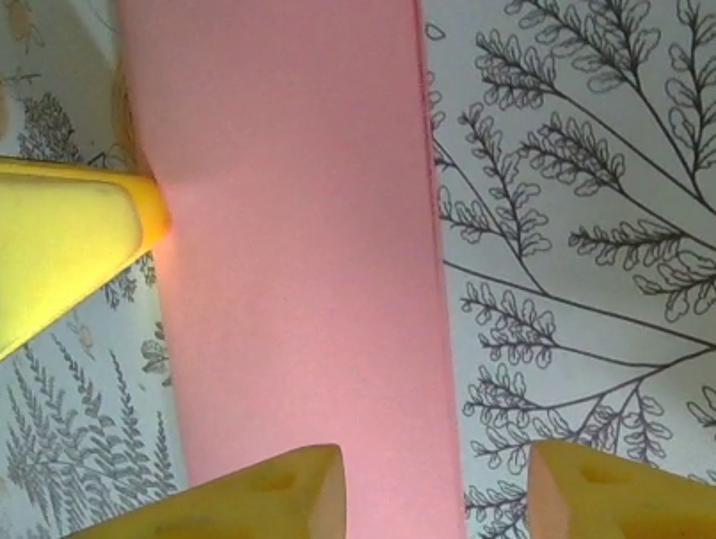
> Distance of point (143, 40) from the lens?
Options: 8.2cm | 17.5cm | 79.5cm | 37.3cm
17.5cm
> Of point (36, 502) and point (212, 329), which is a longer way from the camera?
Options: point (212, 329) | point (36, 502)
point (36, 502)
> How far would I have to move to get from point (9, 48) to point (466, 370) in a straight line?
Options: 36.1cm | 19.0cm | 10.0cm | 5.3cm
19.0cm
